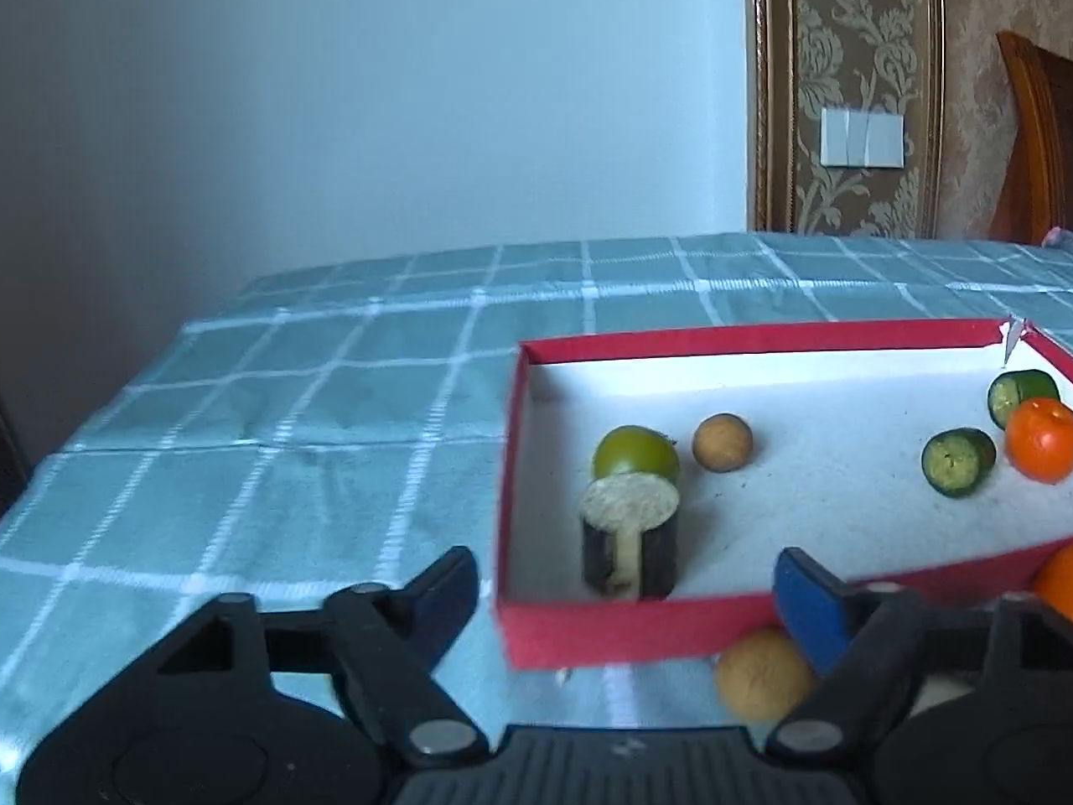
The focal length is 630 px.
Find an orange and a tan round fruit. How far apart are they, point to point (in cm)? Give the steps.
Orange: pixel (1044, 436), depth ≈ 24.7 cm
Tan round fruit: pixel (722, 444), depth ≈ 26.3 cm
Offset in the image plane ≈ 15.6 cm
Depth offset = 26.3 - 24.7 = 1.6 cm
Straight-line distance = √(offset in the image plane² + depth offset²) = √(15.6² + 1.6²) = 15.7 cm
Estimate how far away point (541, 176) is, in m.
0.810
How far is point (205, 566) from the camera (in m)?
0.221
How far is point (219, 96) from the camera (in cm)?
60.3
